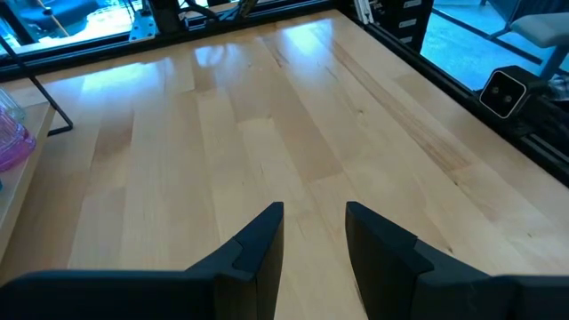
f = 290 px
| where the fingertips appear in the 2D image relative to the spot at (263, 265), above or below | above |
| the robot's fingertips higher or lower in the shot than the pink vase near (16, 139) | lower |
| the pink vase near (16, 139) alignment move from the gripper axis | 29.3 centimeters left, 2.3 centimeters down |
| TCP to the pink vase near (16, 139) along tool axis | 19.0 centimeters |
